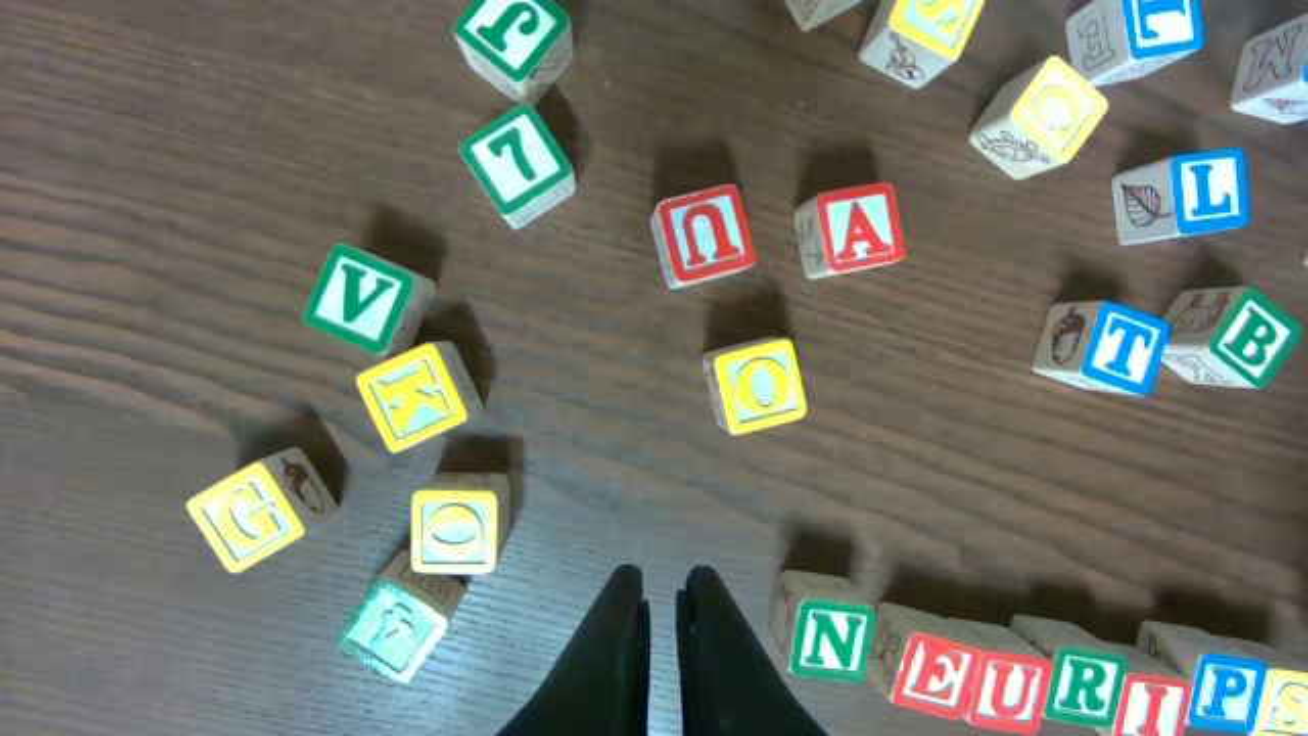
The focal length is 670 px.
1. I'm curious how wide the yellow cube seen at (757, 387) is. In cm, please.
3.3
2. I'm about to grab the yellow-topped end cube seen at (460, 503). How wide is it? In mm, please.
33
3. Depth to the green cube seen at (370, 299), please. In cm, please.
22.7
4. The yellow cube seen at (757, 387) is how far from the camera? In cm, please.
24.0
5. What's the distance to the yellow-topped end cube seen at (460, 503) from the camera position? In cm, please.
23.3
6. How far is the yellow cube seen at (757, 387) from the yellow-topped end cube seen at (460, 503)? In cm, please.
11.3
